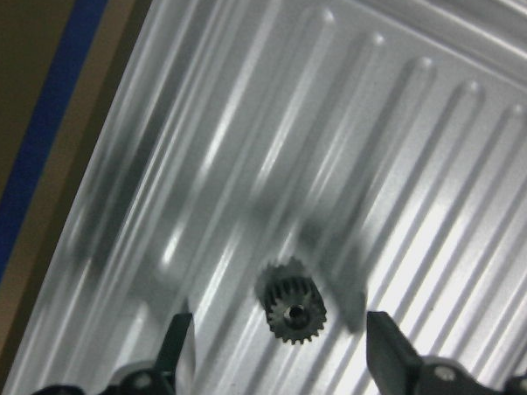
**Question:** Operator question: is the ribbed metal tray at pixel (335, 133) to the gripper's left in this view? Return JSON.
**Answer:** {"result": false}

**Question:** Could you work out how far sideways the hand must move to line up with the small dark bearing gear at pixel (293, 309)? (in cm) Return JSON. Use signs: + is right.
**Answer:** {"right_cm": 0.5}

